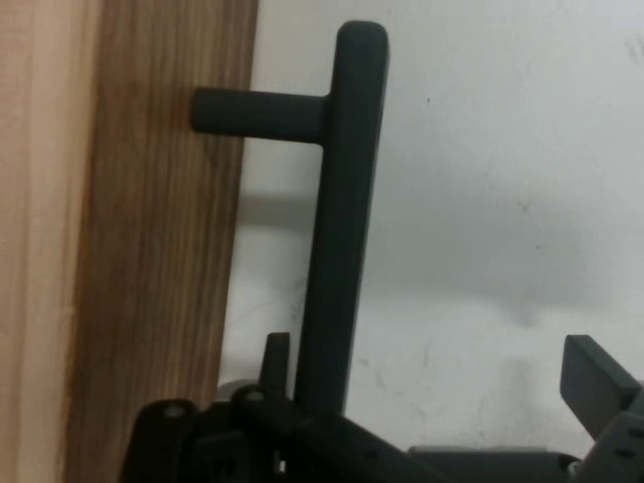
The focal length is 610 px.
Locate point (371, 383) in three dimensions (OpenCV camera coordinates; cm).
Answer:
(2.0, 5.8, 24.5)

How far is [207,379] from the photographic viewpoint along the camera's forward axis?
23.5 centimetres

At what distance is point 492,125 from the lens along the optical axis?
0.772 ft

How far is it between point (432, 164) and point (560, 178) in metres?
0.048

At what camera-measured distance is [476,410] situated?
0.239 m

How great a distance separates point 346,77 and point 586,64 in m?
0.125

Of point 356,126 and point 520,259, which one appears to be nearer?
point 356,126

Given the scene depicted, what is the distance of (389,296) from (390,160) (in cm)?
5.4

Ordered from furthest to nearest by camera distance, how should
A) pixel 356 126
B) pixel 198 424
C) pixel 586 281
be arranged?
pixel 586 281 > pixel 356 126 > pixel 198 424

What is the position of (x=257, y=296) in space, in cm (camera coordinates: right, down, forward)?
(-2.7, 2.3, 25.2)

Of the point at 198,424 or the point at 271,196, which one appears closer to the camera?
the point at 198,424

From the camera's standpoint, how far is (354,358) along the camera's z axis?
0.246 meters

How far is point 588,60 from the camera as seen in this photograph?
0.752 feet

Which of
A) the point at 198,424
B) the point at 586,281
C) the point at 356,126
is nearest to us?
the point at 198,424

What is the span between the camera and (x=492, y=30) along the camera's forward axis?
0.769 ft

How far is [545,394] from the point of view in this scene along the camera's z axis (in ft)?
0.771

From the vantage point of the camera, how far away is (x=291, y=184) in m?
0.249

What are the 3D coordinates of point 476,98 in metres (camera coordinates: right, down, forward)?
(0.059, -0.055, 0.236)

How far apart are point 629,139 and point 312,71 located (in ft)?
0.404

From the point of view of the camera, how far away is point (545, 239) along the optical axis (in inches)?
9.19

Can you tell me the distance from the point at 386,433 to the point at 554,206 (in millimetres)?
110

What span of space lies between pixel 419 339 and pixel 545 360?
4.8 centimetres
